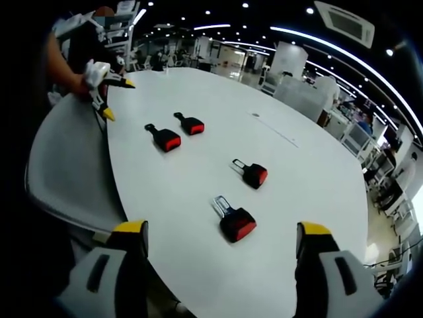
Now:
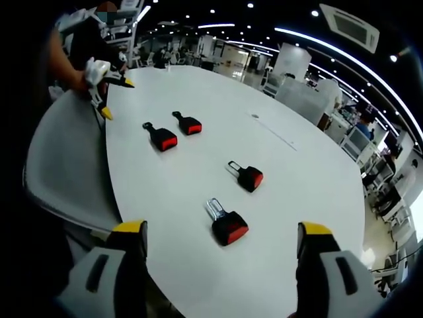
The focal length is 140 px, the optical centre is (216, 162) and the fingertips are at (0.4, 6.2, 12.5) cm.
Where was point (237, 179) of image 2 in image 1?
[242, 176]
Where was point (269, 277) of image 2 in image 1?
[279, 273]
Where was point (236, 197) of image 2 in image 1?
[242, 194]
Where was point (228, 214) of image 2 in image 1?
[235, 211]
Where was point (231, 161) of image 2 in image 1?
[235, 159]
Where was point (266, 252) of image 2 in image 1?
[274, 248]
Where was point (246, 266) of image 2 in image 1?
[256, 262]
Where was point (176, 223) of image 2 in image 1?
[182, 222]
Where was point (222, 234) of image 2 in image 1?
[230, 231]
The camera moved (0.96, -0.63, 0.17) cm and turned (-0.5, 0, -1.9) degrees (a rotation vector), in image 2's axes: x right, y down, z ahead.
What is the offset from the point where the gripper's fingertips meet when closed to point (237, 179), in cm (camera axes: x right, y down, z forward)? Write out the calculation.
Same point in image 1: (242, 176)
Lens distortion: small
With the camera's turn undone = (242, 176) rotated by (0.5, 0, 1.9) degrees = (242, 176)
Disparity in x = 242 - 237 = 5 px, too small to triangulate
Depth by eye ≈ 30.6 cm
Right of the camera = (x - centre x) · depth / focal length = (237 - 216) · 30.6 / 140 = 4.6 cm
Down from the camera = (y - centre y) · depth / focal length = (179 - 162) · 30.6 / 140 = 3.7 cm
Offset = (right, down, depth) - fingertips = (4.6, 3.7, 30.6) - (0.4, 6.2, 12.5) = (4.2, -2.5, 18.1) cm
Between the fingers? no
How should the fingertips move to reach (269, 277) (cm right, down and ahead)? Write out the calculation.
Same point in image 1: (279, 273)
Lens distortion: too large to triangulate
Depth by eye ≈ 16.7 cm
Right of the camera ≈ 9.2 cm
Down from the camera ≈ 19.8 cm
Offset = (right, down, depth) - fingertips = (9.2, 19.8, 16.7) - (0.4, 6.2, 12.5) = (8.8, 13.6, 4.2) cm
Between the fingers? no
